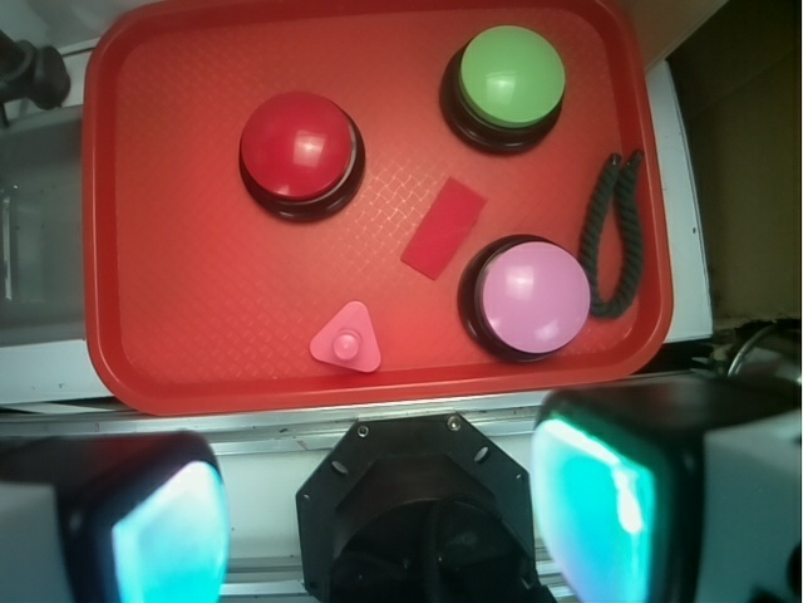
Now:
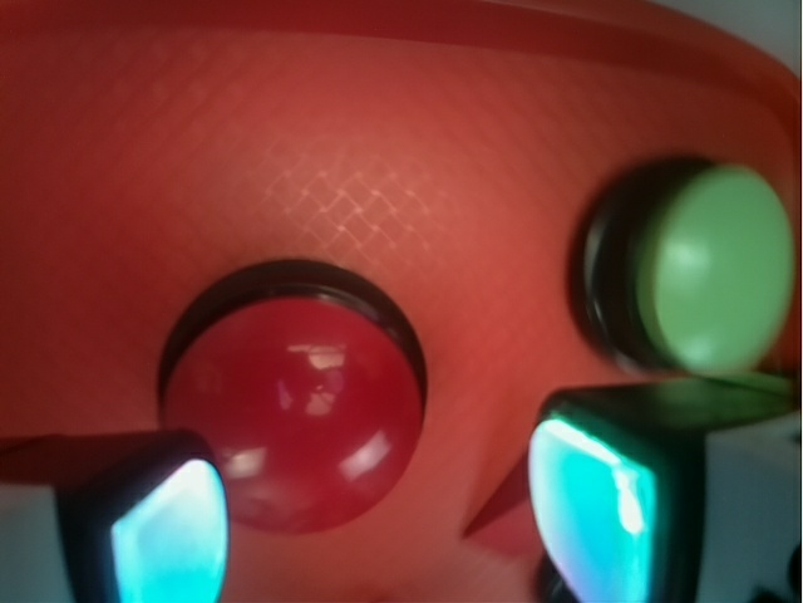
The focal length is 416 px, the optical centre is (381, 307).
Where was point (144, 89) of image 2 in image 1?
[259, 39]
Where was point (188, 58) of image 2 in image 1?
[276, 28]
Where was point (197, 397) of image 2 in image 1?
[273, 124]
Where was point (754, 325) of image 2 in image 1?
[547, 103]
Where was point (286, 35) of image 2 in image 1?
[314, 18]
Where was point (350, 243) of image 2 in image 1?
[341, 92]
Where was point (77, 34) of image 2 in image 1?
[234, 21]
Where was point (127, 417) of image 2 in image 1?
[240, 167]
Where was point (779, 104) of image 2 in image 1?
[583, 21]
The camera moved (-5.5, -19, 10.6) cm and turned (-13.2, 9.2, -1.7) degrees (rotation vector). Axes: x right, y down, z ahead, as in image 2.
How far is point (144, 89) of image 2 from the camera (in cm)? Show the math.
In image 1: (259, 39)
Lens distortion: too large to triangulate
Estimated depth ≈ 10.8 cm
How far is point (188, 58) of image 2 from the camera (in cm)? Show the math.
In image 1: (276, 28)
Lens distortion: too large to triangulate
Estimated depth ≈ 10.9 cm
